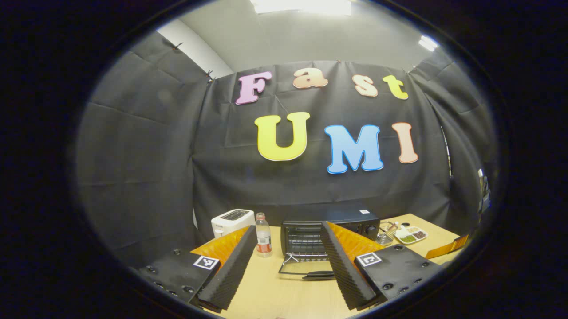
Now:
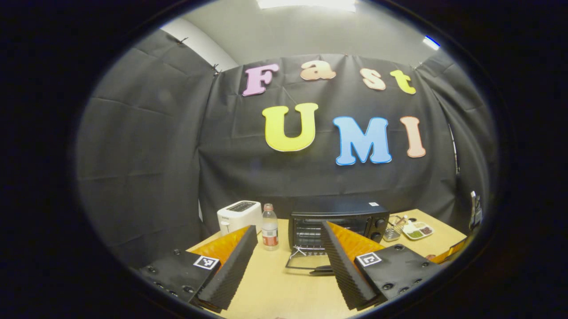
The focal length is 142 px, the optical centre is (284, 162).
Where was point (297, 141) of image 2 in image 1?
[288, 150]
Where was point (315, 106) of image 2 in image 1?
[307, 115]
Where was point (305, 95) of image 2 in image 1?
[297, 104]
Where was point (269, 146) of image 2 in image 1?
[261, 155]
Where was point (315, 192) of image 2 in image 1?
[307, 200]
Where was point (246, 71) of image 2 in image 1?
[240, 78]
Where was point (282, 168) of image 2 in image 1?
[275, 176]
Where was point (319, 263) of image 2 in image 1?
[311, 269]
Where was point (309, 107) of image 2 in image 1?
[301, 116]
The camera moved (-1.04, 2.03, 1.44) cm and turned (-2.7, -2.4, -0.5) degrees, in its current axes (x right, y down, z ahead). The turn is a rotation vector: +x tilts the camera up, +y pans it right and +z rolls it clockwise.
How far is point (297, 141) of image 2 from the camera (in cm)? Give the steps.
In image 1: (288, 150)
Lens distortion: small
With the camera's turn undone = (288, 150) rotated by (2.7, 2.4, 0.5) degrees = (294, 143)
Disparity in x = 294 - 297 = -3 px, too small to triangulate
Depth by eye ~ 82.2 cm
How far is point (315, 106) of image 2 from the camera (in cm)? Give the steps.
In image 1: (307, 115)
Lens distortion: too large to triangulate
Depth by eye ~ 81.3 cm
